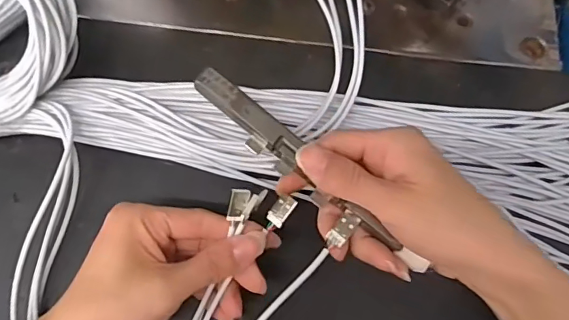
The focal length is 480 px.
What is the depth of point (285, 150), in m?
0.291
